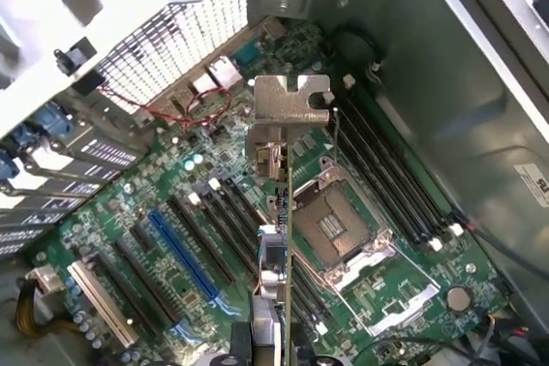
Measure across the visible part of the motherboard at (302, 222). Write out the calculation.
True size: about 31.3 cm
Edge pixels: (107, 357), (409, 149)
Size in pixels = sqrt((409 - 107)^2 + (357 - 149)^2) = 367 px
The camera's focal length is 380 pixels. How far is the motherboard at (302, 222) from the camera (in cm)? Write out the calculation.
Distance = focal length * true size / size in pixels = 380 * 31.3 / 367 = 32.4 cm
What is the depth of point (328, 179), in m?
0.32
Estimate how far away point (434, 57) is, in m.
0.21
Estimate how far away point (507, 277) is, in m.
0.31
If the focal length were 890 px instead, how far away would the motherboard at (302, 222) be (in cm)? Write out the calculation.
Distance = focal length * true size / size in pixels = 890 * 31.3 / 367 = 75.9 cm
